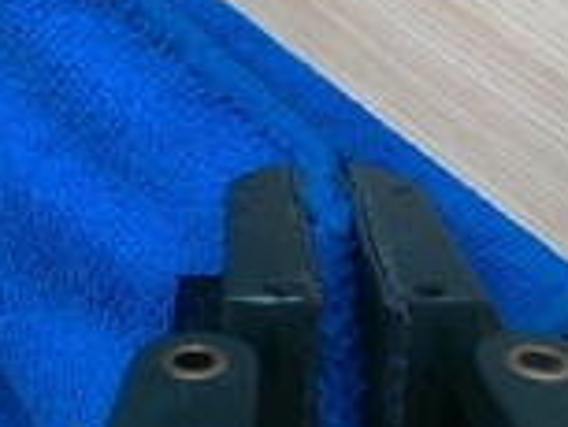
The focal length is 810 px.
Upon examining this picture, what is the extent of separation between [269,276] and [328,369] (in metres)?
0.014

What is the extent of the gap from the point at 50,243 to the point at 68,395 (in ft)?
0.076

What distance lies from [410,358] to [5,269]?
0.245 ft

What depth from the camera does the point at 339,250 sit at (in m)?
0.091

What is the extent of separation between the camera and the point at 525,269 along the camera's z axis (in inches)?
5.75

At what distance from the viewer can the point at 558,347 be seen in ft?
0.235

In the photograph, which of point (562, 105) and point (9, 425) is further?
point (562, 105)

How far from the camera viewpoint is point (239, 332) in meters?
0.075

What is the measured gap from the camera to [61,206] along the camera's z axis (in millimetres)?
118

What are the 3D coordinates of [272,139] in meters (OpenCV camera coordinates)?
(-0.001, -0.009, 0.101)

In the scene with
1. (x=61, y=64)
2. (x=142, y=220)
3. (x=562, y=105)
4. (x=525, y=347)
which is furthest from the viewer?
(x=562, y=105)

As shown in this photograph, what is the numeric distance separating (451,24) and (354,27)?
0.026m

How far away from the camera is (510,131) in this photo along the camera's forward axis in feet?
0.659

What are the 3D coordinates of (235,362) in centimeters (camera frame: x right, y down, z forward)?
(-0.4, 1.3, 6.9)

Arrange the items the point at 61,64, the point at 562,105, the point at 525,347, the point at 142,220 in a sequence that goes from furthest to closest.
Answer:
the point at 562,105 > the point at 61,64 > the point at 142,220 > the point at 525,347

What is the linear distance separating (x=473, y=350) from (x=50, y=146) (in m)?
0.082

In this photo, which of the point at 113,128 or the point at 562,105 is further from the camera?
the point at 562,105

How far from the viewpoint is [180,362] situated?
7.0 centimetres

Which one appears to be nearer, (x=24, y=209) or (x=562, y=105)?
(x=24, y=209)

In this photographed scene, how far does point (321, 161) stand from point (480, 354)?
3.6cm

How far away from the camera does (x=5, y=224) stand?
130 mm

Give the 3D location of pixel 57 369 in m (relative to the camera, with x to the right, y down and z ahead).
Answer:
(-0.031, 0.021, 0.109)

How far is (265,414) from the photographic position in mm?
76
